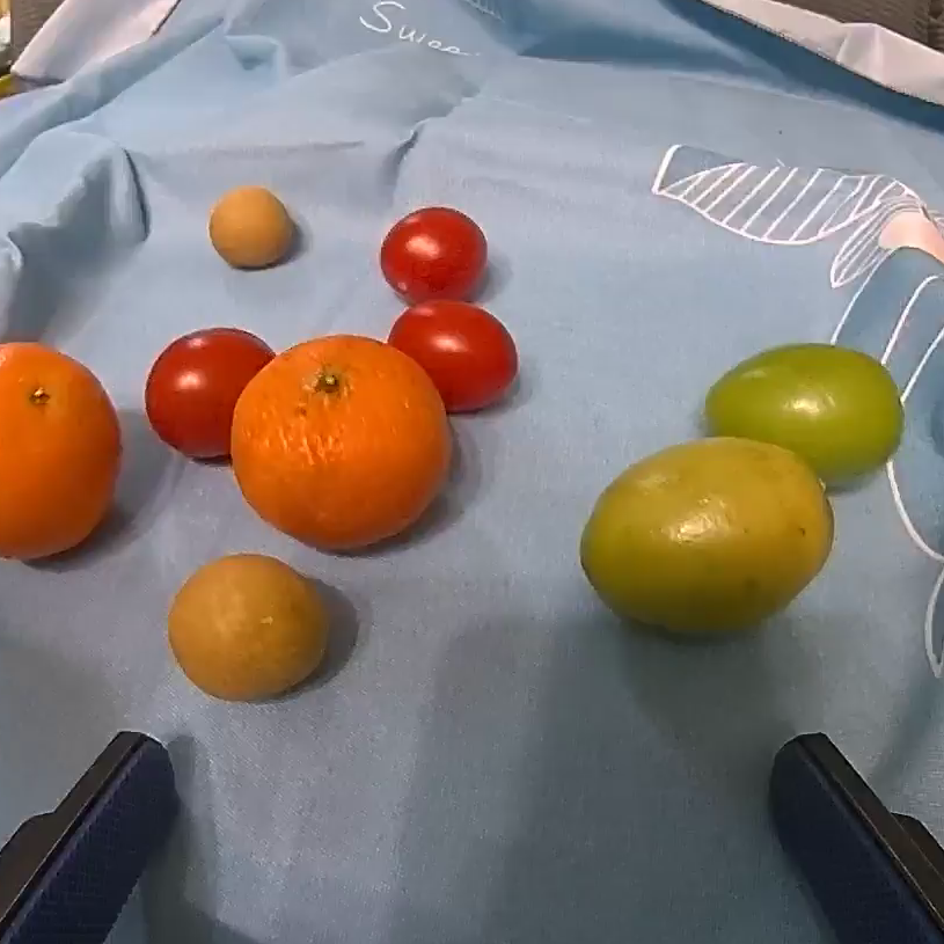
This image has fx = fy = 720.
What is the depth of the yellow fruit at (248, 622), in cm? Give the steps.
True size: about 2.4 cm
Opposite edges: (248, 555), (248, 700)
Size in the image = 700 - 555 = 145 px
Distance = focal length * true size / size in the image = 720 * 2.4 / 145 = 11.9 cm
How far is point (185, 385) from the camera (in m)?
0.140
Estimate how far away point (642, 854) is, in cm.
10.2
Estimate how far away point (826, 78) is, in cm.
37.8
